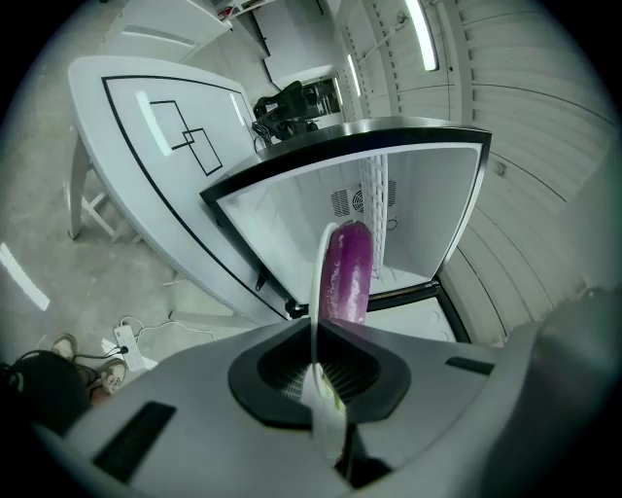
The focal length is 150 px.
**Depth difference? point (277, 239) vs. point (344, 268). I need it in mm. Return JSON.**
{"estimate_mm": 239}

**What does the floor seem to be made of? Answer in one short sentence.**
The floor seems to be made of smooth grey concrete.

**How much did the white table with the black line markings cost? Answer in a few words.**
Can't tell from the photo.

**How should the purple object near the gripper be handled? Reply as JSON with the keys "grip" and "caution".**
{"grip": "hold it gently around its middle", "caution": "avoid squeezing hard or knocking it against the edge of the open compartment"}

